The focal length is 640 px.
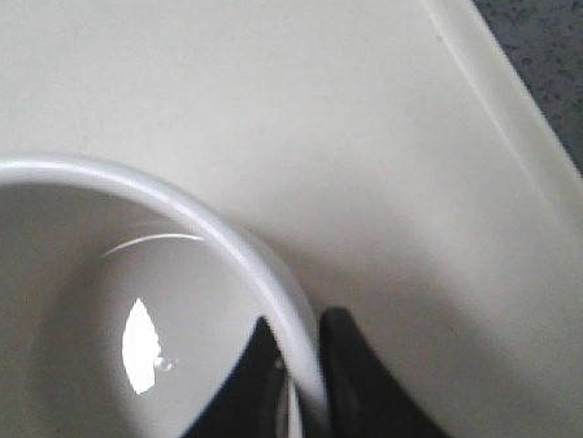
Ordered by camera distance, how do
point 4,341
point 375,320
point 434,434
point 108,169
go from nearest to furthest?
point 434,434, point 108,169, point 4,341, point 375,320

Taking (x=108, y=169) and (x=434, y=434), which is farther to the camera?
(x=108, y=169)

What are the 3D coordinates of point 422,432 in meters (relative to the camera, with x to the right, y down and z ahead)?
(0.015, 0.025, 0.077)

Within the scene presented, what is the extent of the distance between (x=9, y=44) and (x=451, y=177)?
0.500ft

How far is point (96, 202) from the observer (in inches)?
5.44

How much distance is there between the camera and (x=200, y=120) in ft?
0.668

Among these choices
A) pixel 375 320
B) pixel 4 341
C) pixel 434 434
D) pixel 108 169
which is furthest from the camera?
pixel 375 320

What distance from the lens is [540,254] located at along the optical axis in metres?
0.184

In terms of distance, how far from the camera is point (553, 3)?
0.194 metres

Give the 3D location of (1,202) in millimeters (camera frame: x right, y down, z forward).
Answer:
(-53, -3, 118)

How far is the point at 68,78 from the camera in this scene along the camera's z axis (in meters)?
0.212

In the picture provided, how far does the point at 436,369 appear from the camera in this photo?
7.32 inches

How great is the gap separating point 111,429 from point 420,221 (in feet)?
0.348

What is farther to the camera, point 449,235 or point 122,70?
point 122,70

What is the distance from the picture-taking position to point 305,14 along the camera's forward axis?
202 mm

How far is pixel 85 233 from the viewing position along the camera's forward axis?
0.167m

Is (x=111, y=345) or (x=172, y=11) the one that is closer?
(x=111, y=345)

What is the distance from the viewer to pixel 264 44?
20.3 cm

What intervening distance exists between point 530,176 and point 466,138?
0.069 feet

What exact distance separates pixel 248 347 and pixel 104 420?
10.1cm

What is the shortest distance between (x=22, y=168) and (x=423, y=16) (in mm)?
136

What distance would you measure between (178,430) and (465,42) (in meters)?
0.141

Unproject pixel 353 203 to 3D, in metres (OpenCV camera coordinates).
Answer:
(0.019, -0.005, 0.194)
